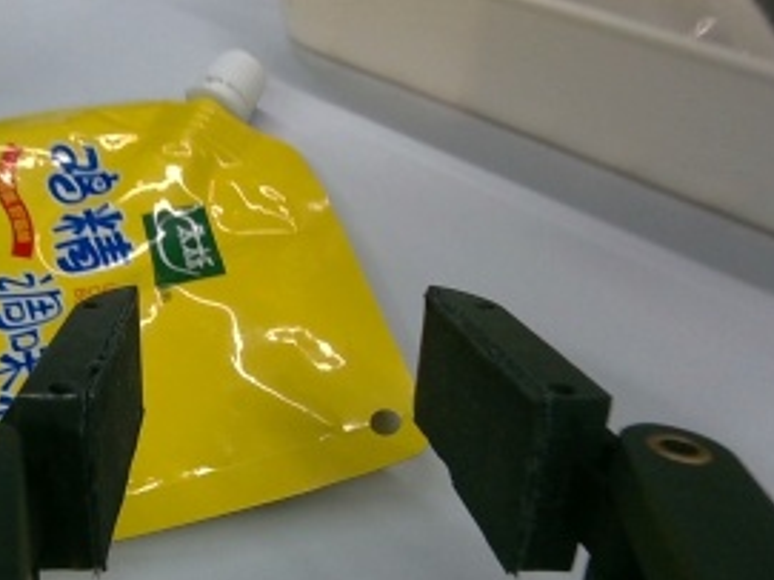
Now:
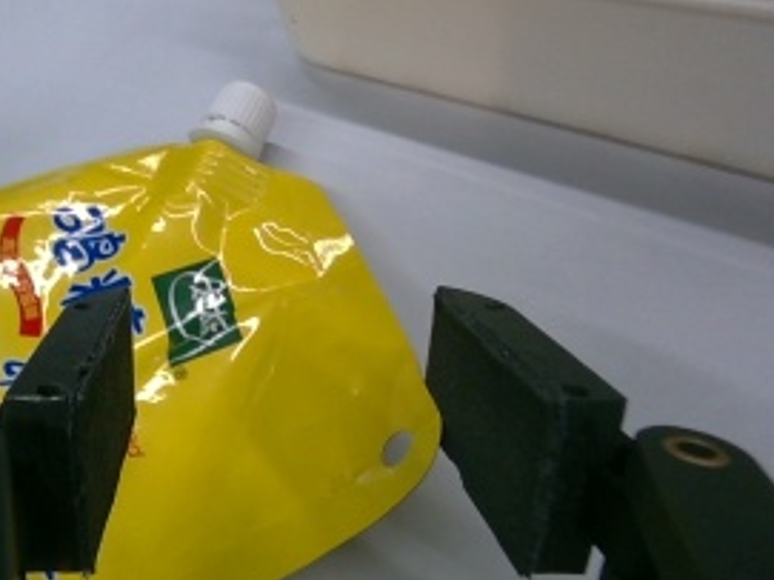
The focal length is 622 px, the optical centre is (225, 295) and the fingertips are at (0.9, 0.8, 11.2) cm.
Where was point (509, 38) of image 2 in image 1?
[481, 44]
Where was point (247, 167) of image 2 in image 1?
[237, 128]
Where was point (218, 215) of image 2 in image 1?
[208, 168]
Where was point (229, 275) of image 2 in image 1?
[214, 220]
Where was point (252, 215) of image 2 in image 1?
[238, 171]
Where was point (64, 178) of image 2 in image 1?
[61, 118]
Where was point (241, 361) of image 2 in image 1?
[223, 293]
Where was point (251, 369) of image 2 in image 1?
[233, 301]
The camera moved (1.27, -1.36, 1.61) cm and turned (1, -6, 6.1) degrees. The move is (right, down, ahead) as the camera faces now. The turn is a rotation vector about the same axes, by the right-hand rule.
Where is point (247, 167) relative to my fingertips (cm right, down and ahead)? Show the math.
Match in image 1: (237, 128)
Lens distortion: small
Without the rotation = (237, 128) rotated by (-1, 6, -6.1) degrees = (285, 135)
Disparity in x = 285 − 247 = 38 px
Pixels from centre = 285 − 225 = 60 px
Depth = (focal length × move right − pixels from centre × move ahead) / disparity = (622 × 1.27 − 60 × 1.61) / 38 = (789.94 − 96.6) / 38 = 693.34 / 38 = 18.2 cm
Right of the camera = (x − centre x) × depth / focal length = (247 − 225) × 18.2 / 622 = 0.6 cm
Down from the camera = (y − centre y) × depth / focal length = (167 − 295) × 18.2 / 622 = -3.7 cm
From the fingertips = (right, down, depth) − fingertips = (0.6, -3.7, 18.2) − (0.9, 0.8, 11.2) = (-0.3, -4.5, 7.0) cm
Between the fingers? no
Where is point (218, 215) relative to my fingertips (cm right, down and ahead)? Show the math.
Match in image 1: (208, 168)
Lens distortion: small
Without the rotation = (208, 168) rotated by (-1, 6, -6.1) degrees = (260, 178)
Disparity in x = 260 − 218 = 42 px
Pixels from centre = 260 − 225 = 35 px
Depth = (focal length × move right − pixels from centre × move ahead) / disparity = (622 × 1.27 − 35 × 1.61) / 42 = (789.94 − 56.35) / 42 = 733.59 / 42 = 17.5 cm
Right of the camera = (x − centre x) × depth / focal length = (218 − 225) × 17.5 / 622 = -0.2 cm
Down from the camera = (y − centre y) × depth / focal length = (215 − 295) × 17.5 / 622 = -2.3 cm
From the fingertips = (right, down, depth) − fingertips = (-0.2, -2.3, 17.5) − (0.9, 0.8, 11.2) = (-1.1, -3.1, 6.3) cm
Between the fingers? no
